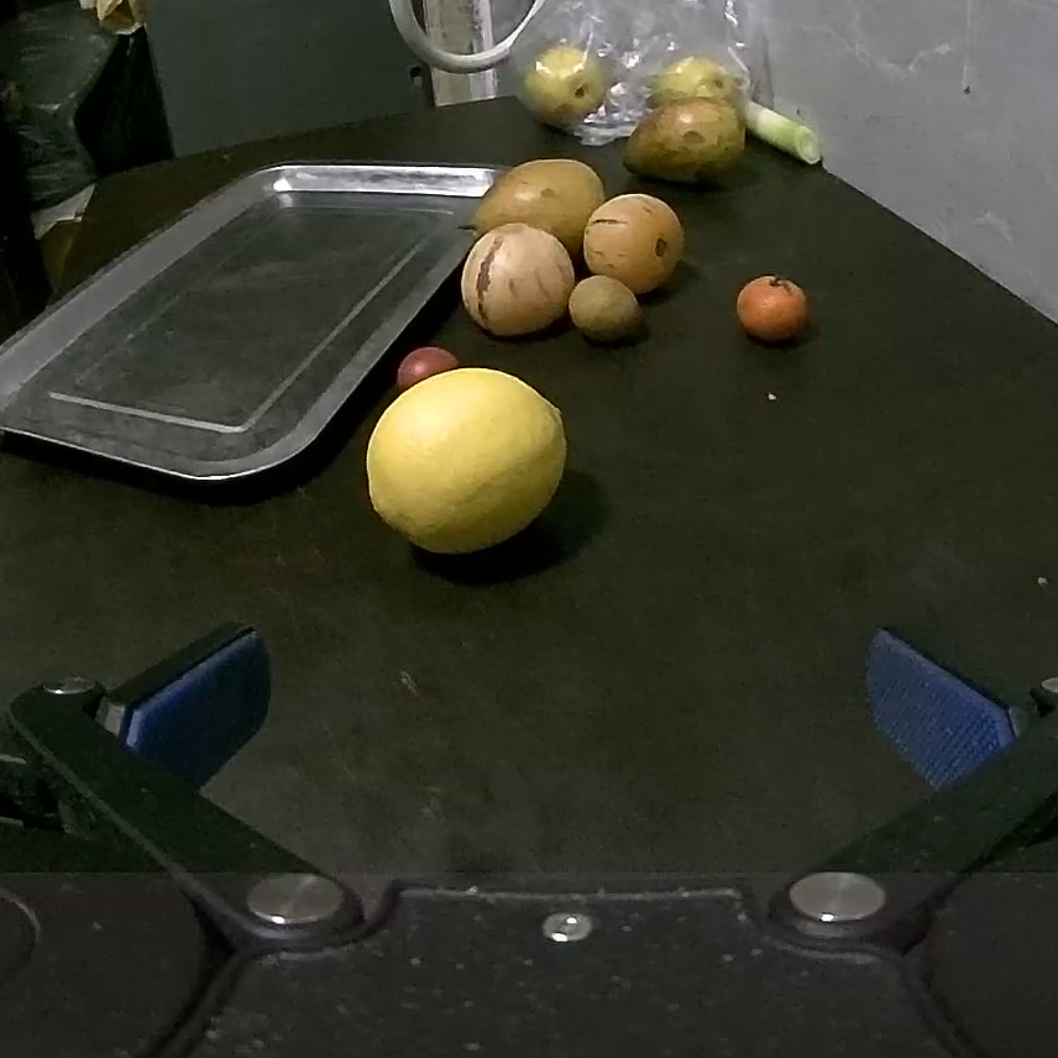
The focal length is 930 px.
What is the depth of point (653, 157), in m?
0.534
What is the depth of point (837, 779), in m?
0.216
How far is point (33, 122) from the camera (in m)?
1.555
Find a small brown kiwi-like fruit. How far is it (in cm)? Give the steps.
Pixel: (605, 309)
Endpoints: (576, 286), (635, 338)
Size in pixels = sqrt((635 - 576)^2 + (338 - 286)^2) = 79 px
Real size ≈ 3.3 cm
Distance = focal length * real size / size in pixels = 930 * 3.3 / 79 = 38.8 cm
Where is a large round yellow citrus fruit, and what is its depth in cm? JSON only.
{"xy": [466, 461], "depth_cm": 26.3}
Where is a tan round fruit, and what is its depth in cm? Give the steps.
Pixel: (633, 241)
Endpoints: (589, 218), (677, 263)
Size in pixels = sqrt((677 - 589)^2 + (263 - 218)^2) = 99 px
Real size ≈ 4.6 cm
Distance = focal length * real size / size in pixels = 930 * 4.6 / 99 = 43.2 cm
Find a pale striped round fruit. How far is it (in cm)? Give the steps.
Pixel: (518, 278)
Endpoints: (518, 224), (518, 339)
Size in pixels = 339 - 224 = 115 px
Real size ≈ 5.0 cm
Distance = focal length * real size / size in pixels = 930 * 5.0 / 115 = 40.4 cm
